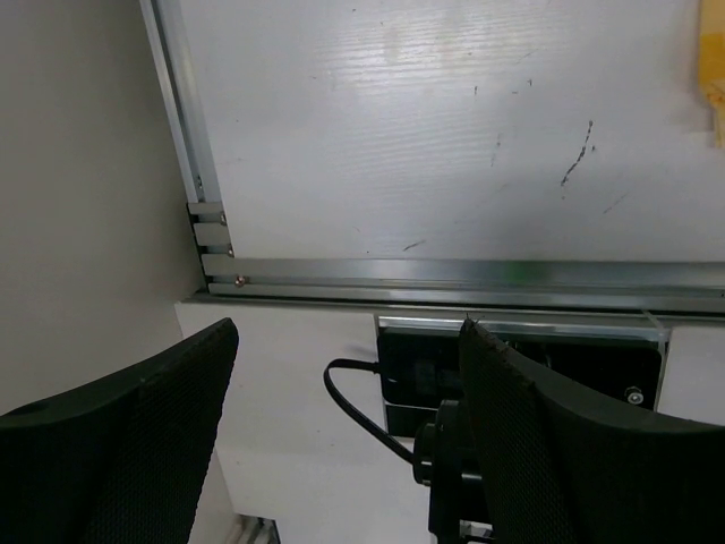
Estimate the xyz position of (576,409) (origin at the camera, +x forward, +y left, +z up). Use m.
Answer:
(0.075, -0.036, -0.023)

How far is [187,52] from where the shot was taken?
1.081 feet

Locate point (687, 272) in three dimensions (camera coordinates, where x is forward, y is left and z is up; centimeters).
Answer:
(27.9, -20.6, 0.2)

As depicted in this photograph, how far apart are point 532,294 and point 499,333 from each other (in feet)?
0.125

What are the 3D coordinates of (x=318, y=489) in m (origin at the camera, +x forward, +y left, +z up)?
(0.455, 0.045, -0.219)

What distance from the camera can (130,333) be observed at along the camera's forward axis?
1.190 feet

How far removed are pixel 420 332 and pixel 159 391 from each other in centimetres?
27.0

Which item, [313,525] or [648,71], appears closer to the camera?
[648,71]

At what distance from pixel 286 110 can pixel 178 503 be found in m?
0.275

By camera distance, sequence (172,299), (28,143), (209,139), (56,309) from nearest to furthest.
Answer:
(28,143), (56,309), (209,139), (172,299)

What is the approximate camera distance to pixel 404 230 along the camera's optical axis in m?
0.327

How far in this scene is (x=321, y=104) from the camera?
308 millimetres

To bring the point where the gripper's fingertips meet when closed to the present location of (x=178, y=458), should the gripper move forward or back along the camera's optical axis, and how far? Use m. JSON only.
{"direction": "back", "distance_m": 0.046}

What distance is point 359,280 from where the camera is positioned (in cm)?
35.6

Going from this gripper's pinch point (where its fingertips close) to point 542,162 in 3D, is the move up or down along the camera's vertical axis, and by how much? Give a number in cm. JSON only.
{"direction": "up", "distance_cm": 8.8}

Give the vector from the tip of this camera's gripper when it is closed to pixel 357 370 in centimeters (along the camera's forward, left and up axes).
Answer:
(22.9, -0.2, -6.3)

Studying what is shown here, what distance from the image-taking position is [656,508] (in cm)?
5.3

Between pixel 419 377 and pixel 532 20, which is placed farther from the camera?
pixel 419 377

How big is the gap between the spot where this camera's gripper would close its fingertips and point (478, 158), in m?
0.189

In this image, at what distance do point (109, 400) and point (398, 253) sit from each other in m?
0.268

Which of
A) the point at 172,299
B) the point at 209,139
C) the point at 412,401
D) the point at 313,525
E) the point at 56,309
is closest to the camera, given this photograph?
the point at 56,309

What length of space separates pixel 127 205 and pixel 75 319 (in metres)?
0.096

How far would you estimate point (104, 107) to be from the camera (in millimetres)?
329

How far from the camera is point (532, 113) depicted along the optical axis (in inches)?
10.66

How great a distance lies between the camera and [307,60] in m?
0.299

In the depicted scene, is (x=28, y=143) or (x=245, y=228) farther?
(x=245, y=228)

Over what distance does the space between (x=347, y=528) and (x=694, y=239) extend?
415 millimetres
